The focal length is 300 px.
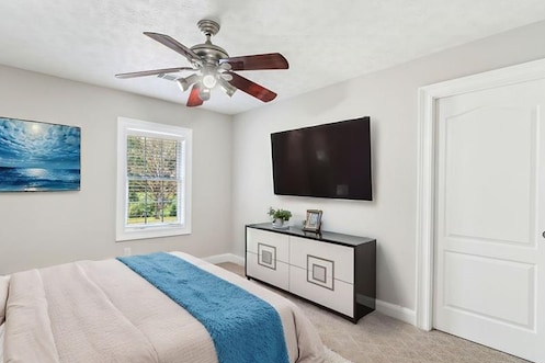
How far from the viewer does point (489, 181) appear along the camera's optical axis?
2580mm

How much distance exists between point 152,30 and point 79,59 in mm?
1120

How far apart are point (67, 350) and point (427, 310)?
2830 millimetres

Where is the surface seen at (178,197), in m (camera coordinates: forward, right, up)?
(4.63, -1.49, -0.26)

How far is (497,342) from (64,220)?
4.49 m

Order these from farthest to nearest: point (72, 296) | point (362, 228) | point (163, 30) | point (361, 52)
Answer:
point (362, 228)
point (361, 52)
point (163, 30)
point (72, 296)

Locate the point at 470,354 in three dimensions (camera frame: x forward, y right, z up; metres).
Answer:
(2.43, 1.57, -1.38)

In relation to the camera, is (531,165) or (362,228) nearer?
(531,165)

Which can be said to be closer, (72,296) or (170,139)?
(72,296)

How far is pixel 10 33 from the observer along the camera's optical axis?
2.41 metres

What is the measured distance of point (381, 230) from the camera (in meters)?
3.23

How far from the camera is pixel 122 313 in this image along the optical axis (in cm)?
177

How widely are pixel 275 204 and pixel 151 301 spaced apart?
105 inches

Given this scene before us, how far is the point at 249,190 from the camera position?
4.87m

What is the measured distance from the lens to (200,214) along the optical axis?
478cm

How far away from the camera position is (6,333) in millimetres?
1447

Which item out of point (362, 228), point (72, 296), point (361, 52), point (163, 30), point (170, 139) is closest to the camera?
point (72, 296)

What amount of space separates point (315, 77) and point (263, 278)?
2588 millimetres

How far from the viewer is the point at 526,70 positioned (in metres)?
2.35

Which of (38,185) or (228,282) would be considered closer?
(228,282)

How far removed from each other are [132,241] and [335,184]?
9.21ft

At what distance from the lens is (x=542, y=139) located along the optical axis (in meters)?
2.33

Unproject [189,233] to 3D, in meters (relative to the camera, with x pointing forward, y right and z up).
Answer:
(4.62, -1.31, -0.80)
